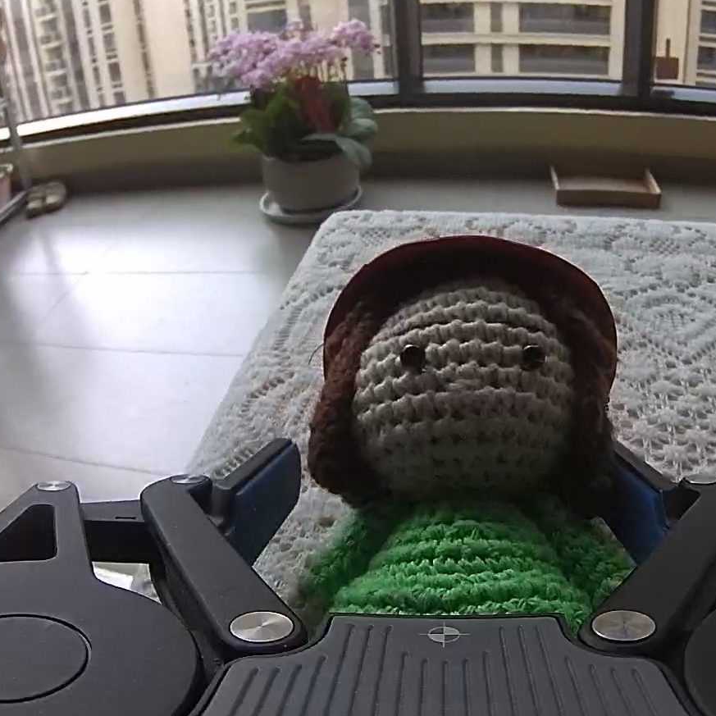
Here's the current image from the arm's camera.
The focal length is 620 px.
Which is the far one, the flower pot seen at x=323, y=182 or the crochet doll seen at x=460, y=423?
A) the flower pot
B) the crochet doll
A) the flower pot
distance the flower pot seen at x=323, y=182 and the crochet doll seen at x=460, y=423
A) 21.7 inches
B) 57.0 inches
C) 13.3 inches
D) 35.1 inches
B) 57.0 inches
How long is the flower pot seen at x=323, y=182 in reality?
A) 5.3 inches
B) 9.7 inches
B) 9.7 inches
